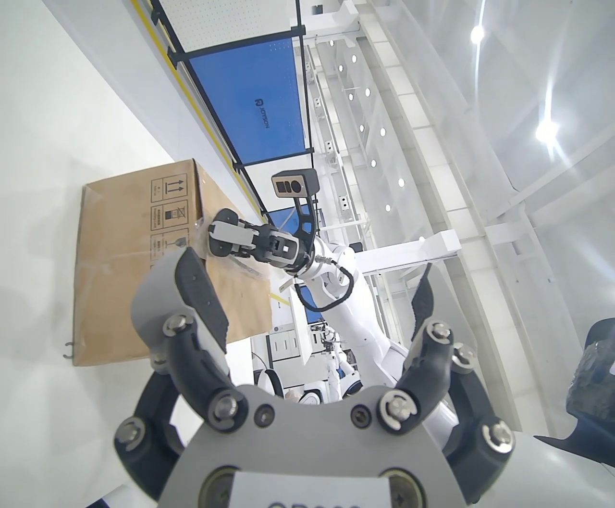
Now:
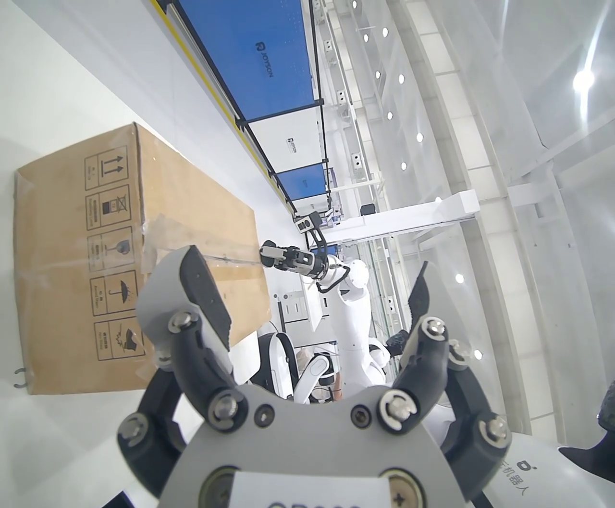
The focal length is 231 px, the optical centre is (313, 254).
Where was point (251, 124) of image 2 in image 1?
[246, 167]
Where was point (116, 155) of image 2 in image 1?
[178, 179]
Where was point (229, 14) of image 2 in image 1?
[233, 74]
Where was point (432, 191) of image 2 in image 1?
[416, 231]
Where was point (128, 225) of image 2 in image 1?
[185, 227]
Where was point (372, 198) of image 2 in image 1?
[359, 237]
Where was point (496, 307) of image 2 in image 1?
[485, 343]
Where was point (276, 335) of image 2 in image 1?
[264, 371]
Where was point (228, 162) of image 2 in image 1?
hidden
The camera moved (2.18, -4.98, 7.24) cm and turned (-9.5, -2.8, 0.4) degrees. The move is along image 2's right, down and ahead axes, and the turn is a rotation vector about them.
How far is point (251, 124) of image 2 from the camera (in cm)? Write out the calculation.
In image 1: (246, 167)
Lens distortion: small
With the camera's turn undone = (246, 167) rotated by (9.5, 2.8, -0.4) degrees = (252, 122)
Disparity in y = 122 - 124 = -2 px, too small to triangulate
Depth by eye ~ 294.7 cm
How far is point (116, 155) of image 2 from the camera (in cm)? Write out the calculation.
In image 1: (178, 179)
Lens distortion: too large to triangulate
Depth by eye ~ 19.8 cm
